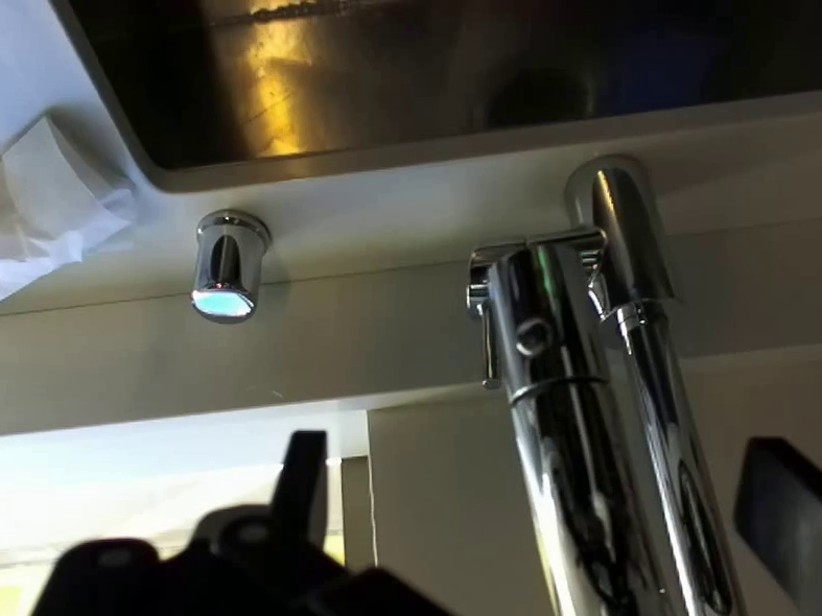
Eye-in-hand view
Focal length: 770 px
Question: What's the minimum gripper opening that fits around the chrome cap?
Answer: 0.040 m.

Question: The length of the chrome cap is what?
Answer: 0.073 m.

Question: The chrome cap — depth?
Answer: 0.478 m.

